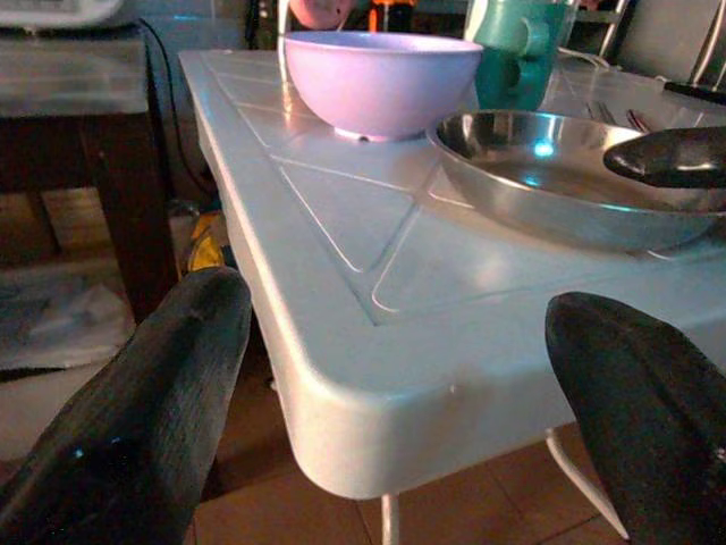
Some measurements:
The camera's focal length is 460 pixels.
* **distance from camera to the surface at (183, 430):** 7 centimeters
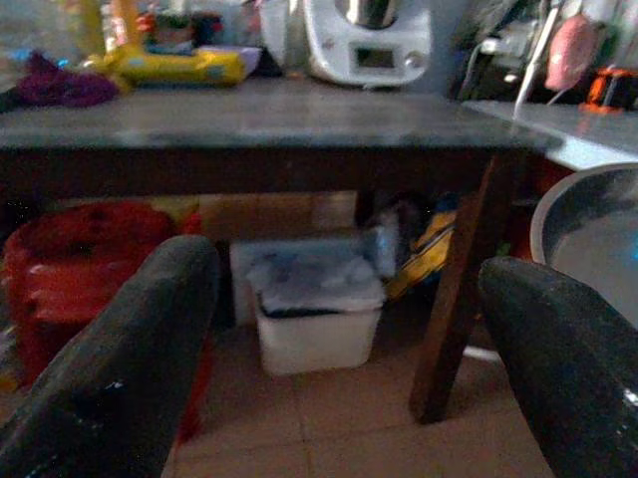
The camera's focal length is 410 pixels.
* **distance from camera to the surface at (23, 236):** 76 centimeters
